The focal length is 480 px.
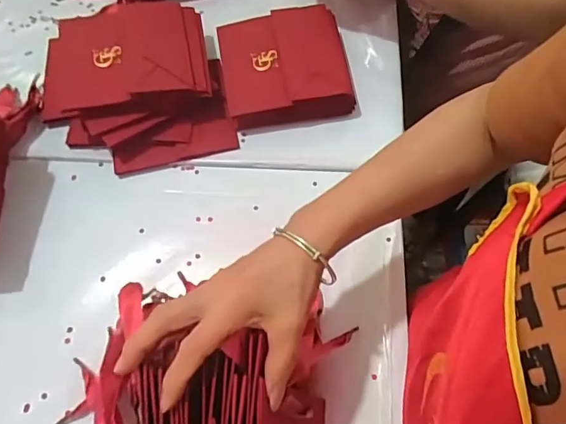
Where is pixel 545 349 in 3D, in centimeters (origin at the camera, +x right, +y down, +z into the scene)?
(10.1, 5.3, 17.9)

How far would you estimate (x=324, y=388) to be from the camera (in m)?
0.447

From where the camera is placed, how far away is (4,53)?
65.4 cm

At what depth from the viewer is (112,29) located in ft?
1.852

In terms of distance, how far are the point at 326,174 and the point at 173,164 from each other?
0.174 m

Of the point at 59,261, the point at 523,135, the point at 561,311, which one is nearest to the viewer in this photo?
the point at 561,311

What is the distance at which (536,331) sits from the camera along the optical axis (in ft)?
0.600

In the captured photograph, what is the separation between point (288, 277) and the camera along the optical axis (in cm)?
33.1

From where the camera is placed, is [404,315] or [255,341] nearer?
[255,341]

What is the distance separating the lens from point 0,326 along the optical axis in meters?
0.492

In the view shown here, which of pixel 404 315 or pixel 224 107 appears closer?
pixel 404 315

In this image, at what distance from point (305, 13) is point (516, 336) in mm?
495

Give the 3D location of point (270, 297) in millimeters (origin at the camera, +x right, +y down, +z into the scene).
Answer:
(-7, 56, 325)

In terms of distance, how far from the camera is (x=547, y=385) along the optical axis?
0.176 meters

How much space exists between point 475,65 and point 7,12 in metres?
0.658

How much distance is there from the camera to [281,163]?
1.798ft

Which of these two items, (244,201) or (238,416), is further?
(244,201)

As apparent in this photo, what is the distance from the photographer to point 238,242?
51.4cm

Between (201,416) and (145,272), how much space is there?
21.7 cm

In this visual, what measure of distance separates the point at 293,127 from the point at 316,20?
0.460 ft

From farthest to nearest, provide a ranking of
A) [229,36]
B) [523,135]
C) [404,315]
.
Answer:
[229,36] > [404,315] > [523,135]

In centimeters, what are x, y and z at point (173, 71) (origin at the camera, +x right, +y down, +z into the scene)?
(-11.9, -15.5, 52.6)

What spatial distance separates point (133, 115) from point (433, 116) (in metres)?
0.326
